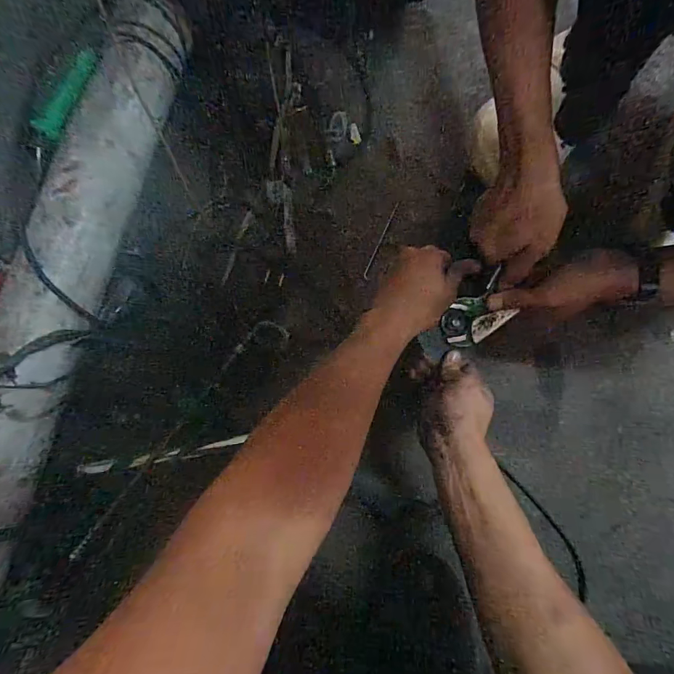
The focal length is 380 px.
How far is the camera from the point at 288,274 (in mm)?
487

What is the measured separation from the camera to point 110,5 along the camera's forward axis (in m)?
0.401

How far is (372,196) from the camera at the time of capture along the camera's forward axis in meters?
0.516

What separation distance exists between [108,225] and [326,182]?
10.48 inches

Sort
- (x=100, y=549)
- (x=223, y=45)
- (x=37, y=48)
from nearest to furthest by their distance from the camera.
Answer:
(x=37, y=48)
(x=100, y=549)
(x=223, y=45)

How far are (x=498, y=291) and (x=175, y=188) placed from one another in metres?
0.395

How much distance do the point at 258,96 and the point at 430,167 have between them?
24.2cm

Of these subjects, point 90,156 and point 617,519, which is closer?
point 90,156

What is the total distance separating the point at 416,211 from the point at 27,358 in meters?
0.466

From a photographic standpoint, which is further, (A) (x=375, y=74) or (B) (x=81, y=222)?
(A) (x=375, y=74)

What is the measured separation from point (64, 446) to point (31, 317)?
0.141m

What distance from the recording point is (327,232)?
0.506 m

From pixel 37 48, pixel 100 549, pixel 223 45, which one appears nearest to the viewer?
pixel 37 48

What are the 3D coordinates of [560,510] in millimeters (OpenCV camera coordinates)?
(284, 220, 488)

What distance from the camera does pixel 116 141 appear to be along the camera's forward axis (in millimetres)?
413

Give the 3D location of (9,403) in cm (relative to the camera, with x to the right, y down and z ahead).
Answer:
(-31.4, 6.4, 36.9)

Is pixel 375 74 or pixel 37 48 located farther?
pixel 375 74

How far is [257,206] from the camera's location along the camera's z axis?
501 millimetres

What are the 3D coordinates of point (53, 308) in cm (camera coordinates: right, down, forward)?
(-28.5, -2.8, 38.7)

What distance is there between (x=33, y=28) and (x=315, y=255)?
344 millimetres

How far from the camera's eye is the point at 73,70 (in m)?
0.391

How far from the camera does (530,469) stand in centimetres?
50.4

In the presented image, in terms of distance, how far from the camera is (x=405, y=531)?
0.365 metres
